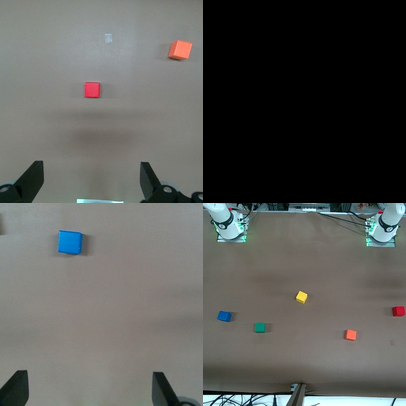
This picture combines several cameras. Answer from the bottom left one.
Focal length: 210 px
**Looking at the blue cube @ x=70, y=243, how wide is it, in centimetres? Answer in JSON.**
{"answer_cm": 5.5}

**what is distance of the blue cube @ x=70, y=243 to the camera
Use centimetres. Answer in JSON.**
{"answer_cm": 48.8}

